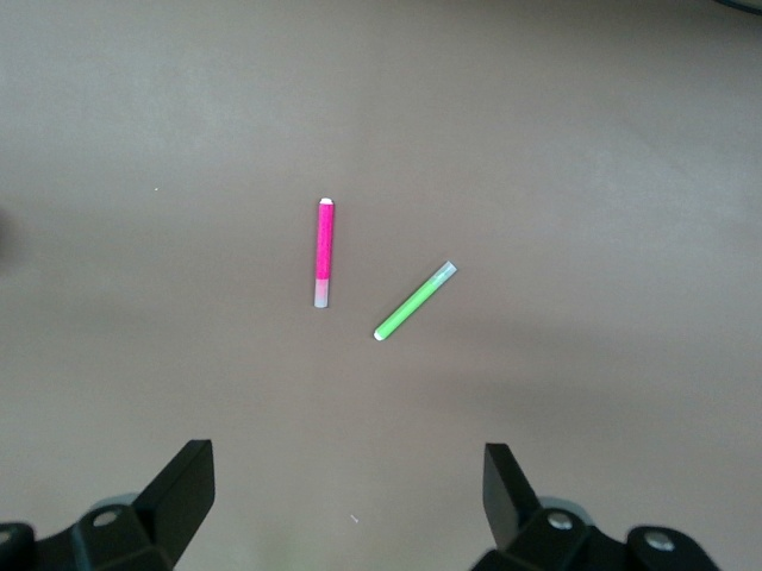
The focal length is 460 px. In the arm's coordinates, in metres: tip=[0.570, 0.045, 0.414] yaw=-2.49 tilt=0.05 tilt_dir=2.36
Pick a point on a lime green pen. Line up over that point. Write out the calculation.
Lime green pen: pixel (424, 292)
Going straight down, the gripper lands at: (369, 281)
Offset right in the picture ≈ 0.067 m
Offset up in the picture ≈ -0.012 m
Picture right, in the arm's axes = (cos(yaw), sin(yaw)) = (cos(-2.49), sin(-2.49)) = (-0.795, -0.606)
Picture up, in the arm's axes = (-sin(yaw), cos(yaw)) = (0.606, -0.795)
Move = offset right * picture right + offset up * picture up = 0.067 * (-0.795, -0.606) + (-0.012) * (0.606, -0.795) = (-0.061, -0.031) m
Target = tip + move = (0.570, 0.045) + (-0.061, -0.031) = (0.509, 0.014) m
Distance to move = sqrt((-0.061)^2 + (-0.031)^2) = 0.068 m
Lined up to begin with (within 0.02 m)? 0.068 >= 0.02, so no
